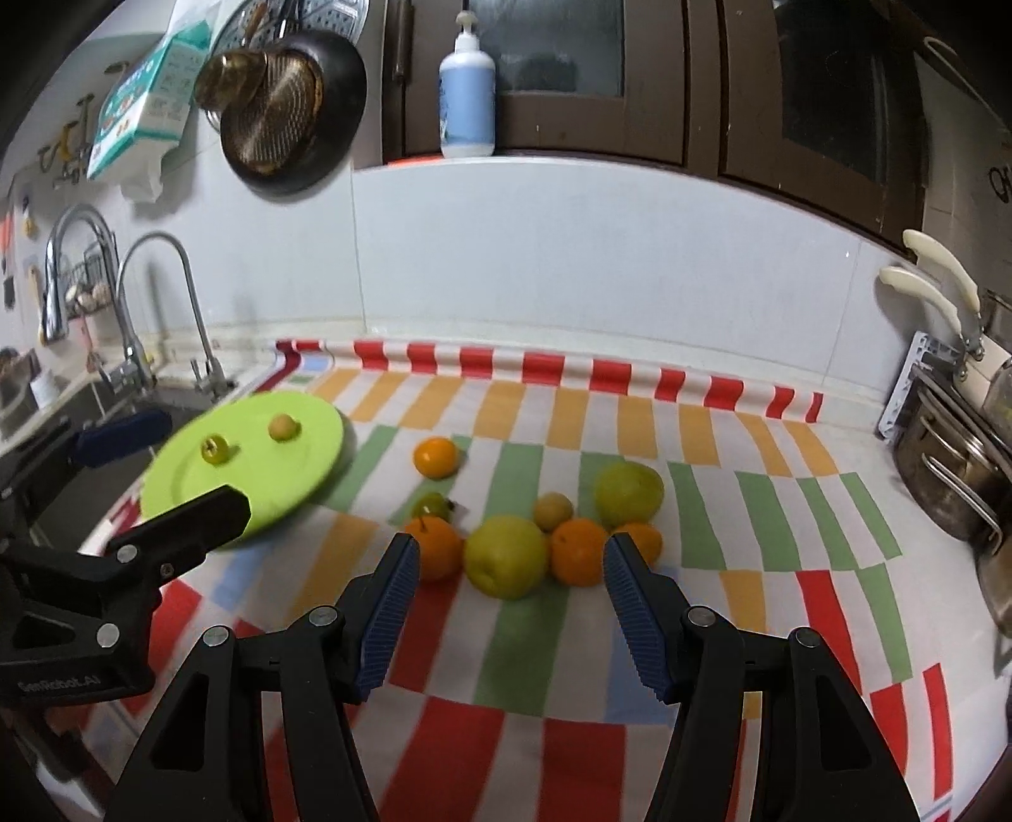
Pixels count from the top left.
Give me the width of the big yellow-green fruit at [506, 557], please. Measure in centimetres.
Just about 4.8 centimetres.
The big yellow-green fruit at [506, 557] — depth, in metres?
0.204 metres, roughly.
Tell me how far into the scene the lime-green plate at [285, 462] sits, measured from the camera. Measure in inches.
About 12.2 inches from the camera.
